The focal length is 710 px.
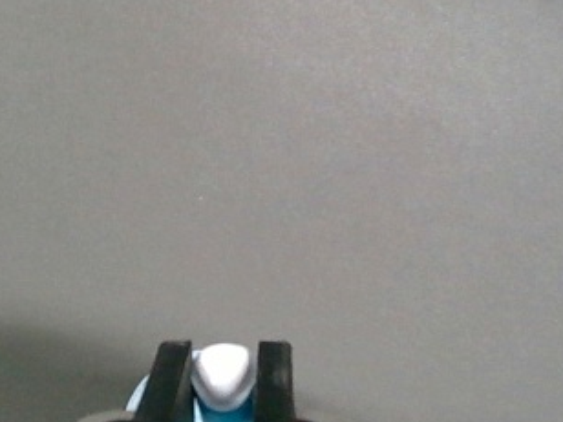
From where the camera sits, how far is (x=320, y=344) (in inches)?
13.67

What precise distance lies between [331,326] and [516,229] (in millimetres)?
103

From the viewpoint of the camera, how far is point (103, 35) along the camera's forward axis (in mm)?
329

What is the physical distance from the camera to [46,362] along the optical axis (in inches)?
13.18

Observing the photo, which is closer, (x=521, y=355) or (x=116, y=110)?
(x=116, y=110)

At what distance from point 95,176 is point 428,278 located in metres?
0.17

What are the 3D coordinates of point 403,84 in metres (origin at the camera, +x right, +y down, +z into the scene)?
(0.059, -0.062, 0.345)

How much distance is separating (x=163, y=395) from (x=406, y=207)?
22.9 centimetres

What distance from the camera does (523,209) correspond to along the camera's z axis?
35.4 centimetres

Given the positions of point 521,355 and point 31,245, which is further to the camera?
point 521,355

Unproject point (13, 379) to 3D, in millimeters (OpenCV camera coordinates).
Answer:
(-125, 78, 334)

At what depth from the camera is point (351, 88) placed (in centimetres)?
34.2

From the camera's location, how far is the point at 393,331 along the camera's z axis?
0.35 metres

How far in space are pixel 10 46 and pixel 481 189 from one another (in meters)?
0.24

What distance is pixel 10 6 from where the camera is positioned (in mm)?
324

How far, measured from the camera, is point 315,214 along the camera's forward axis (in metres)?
0.34

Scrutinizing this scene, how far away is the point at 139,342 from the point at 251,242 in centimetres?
7.1

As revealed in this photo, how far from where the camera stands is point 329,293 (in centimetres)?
34.6

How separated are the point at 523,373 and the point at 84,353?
0.696 ft

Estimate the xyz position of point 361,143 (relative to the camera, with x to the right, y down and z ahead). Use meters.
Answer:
(0.038, -0.033, 0.344)

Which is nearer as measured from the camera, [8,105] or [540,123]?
[8,105]
